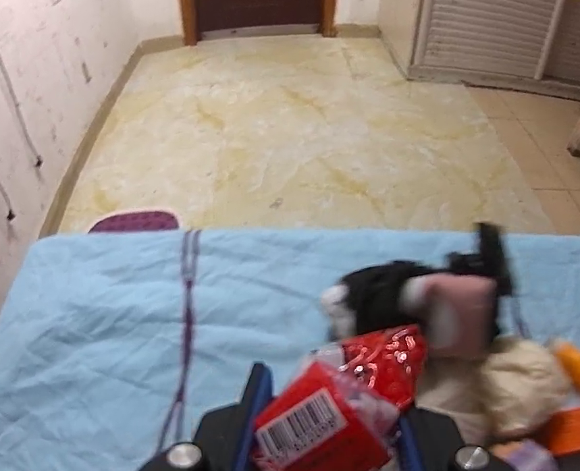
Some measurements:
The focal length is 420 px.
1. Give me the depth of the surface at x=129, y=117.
1.80 metres
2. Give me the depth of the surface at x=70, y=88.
1.45 metres
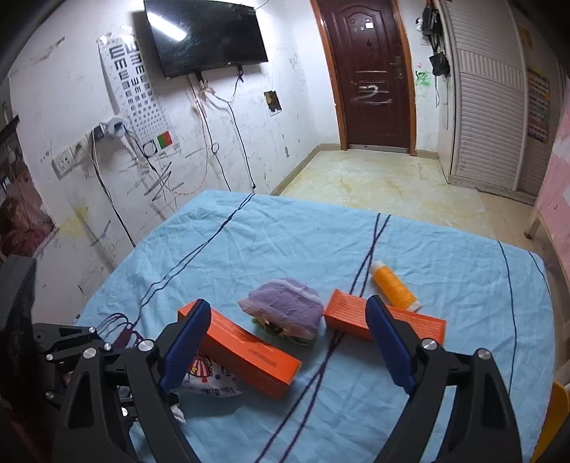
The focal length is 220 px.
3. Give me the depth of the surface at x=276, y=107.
1.61 metres
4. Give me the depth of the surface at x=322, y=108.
2.16 metres
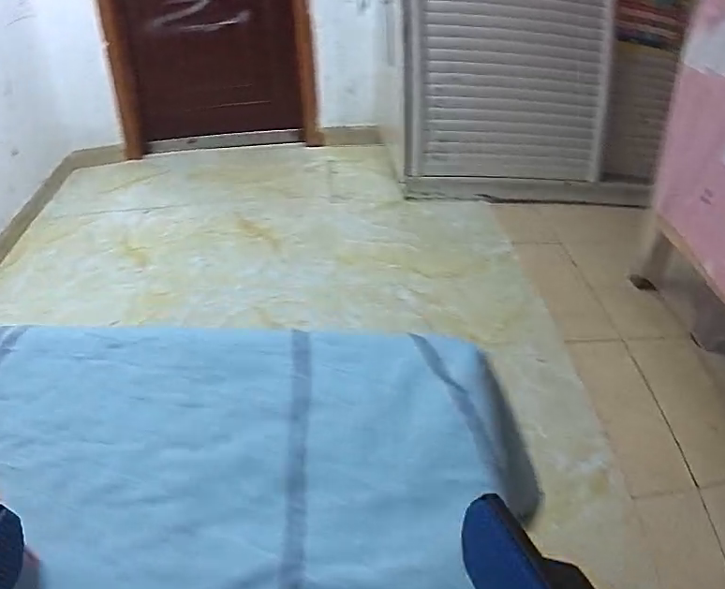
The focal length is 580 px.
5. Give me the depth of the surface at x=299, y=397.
0.24 metres
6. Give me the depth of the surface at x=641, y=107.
2.00 metres
